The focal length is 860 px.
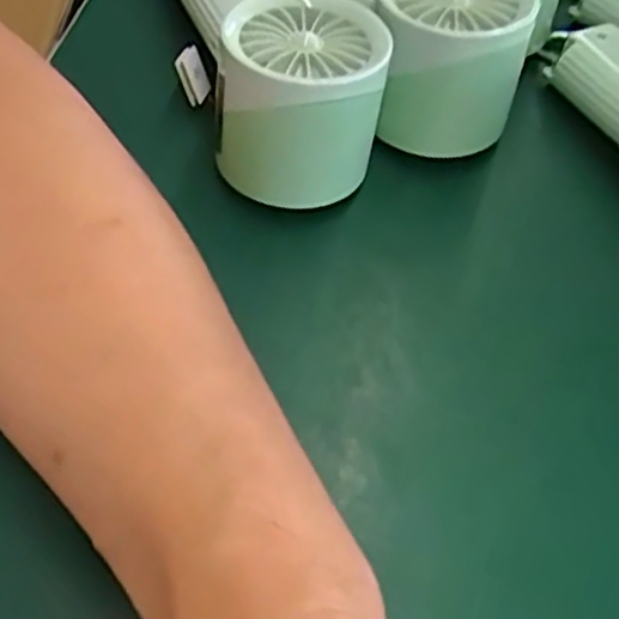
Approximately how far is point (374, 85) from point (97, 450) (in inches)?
6.39

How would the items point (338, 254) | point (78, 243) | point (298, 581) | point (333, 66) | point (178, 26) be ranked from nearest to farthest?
1. point (298, 581)
2. point (78, 243)
3. point (333, 66)
4. point (338, 254)
5. point (178, 26)

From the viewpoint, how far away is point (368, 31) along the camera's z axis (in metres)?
0.32

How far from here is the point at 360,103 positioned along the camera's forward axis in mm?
303

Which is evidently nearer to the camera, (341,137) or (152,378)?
(152,378)

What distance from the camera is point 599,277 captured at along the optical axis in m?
0.34

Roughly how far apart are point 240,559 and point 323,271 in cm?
15.9

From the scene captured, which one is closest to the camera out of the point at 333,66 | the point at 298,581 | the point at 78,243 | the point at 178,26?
the point at 298,581

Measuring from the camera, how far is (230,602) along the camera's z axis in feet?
0.63

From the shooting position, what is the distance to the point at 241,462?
21.0cm

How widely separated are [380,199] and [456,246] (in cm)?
3.7

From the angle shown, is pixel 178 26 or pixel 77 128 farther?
pixel 178 26

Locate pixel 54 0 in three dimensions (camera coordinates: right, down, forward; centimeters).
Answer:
(-15.3, -18.5, 50.0)

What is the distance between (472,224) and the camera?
1.119ft

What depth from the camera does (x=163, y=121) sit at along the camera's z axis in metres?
0.37

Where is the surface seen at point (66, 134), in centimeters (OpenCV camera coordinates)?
(-7.5, -5.4, 26.0)

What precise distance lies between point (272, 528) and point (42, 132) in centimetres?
13.9

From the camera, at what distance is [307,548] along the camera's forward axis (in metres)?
0.20

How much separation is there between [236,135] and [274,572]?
17.3cm

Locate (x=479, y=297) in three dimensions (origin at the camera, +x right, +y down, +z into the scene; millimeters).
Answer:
(65, -5, 330)

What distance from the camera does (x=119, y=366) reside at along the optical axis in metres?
0.22

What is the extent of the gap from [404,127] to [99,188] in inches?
5.73

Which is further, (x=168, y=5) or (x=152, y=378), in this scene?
(x=168, y=5)
